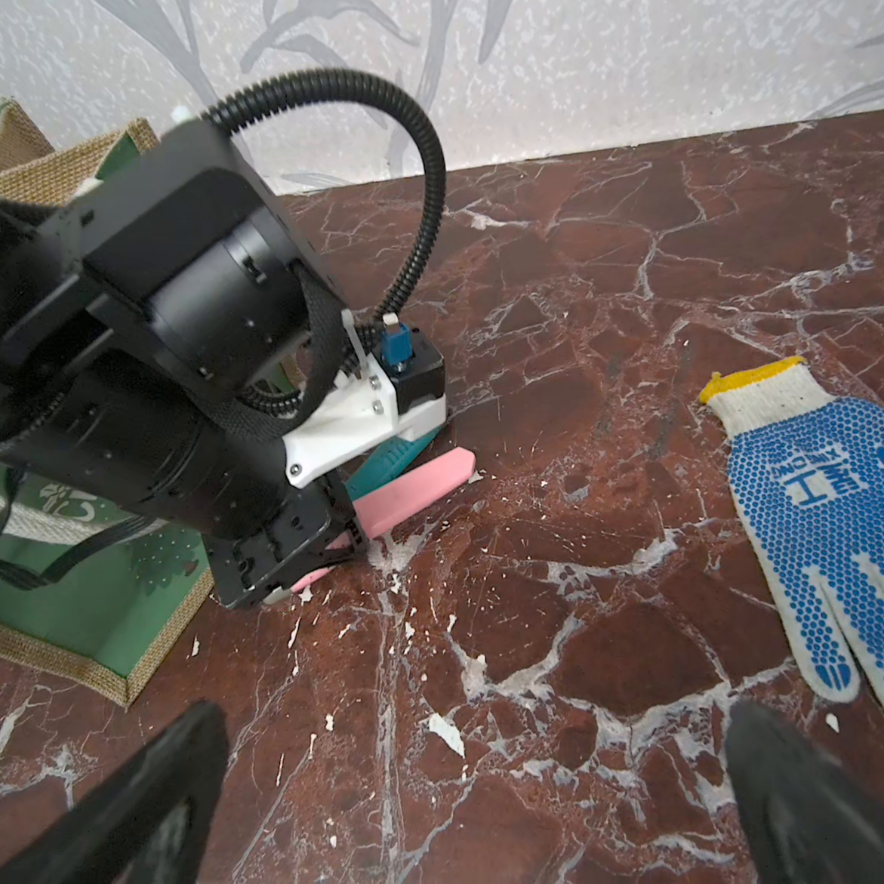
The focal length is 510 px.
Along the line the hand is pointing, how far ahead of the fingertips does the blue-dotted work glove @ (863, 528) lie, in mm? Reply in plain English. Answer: The approach depth from the fingertips to the blue-dotted work glove @ (863, 528) is about 186mm.
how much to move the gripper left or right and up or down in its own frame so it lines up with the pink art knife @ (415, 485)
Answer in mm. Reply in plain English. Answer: Aligning the claw with the pink art knife @ (415, 485) in the gripper's own frame takes 41mm left and 98mm down.
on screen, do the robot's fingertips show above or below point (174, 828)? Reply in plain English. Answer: In the photo, the robot's fingertips are above point (174, 828).
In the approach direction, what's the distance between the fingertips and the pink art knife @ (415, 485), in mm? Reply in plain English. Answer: The remaining forward travel before the fingers are even with the pink art knife @ (415, 485) is 236mm.
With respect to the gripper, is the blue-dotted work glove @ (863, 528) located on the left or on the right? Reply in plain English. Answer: Relative to the end effector, the blue-dotted work glove @ (863, 528) falls on the right.
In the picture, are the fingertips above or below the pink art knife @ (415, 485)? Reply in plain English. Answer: The fingertips appear below the pink art knife @ (415, 485) in the picture.
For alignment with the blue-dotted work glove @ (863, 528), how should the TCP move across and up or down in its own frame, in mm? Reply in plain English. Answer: To center the blue-dotted work glove @ (863, 528) on the tool axis, the gripper moves 230mm right and 94mm down.
